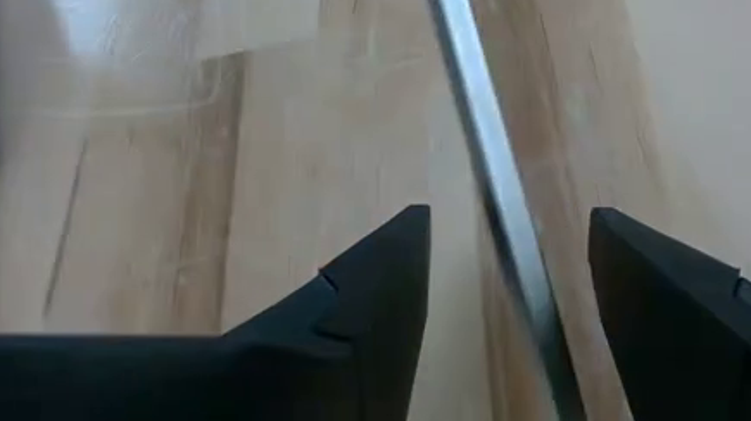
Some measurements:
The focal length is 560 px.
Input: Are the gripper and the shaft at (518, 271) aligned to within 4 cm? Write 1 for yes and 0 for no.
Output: 1
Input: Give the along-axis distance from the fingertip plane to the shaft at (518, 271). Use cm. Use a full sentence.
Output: The remaining forward travel before the fingers are even with the shaft at (518, 271) is 1.1 cm.
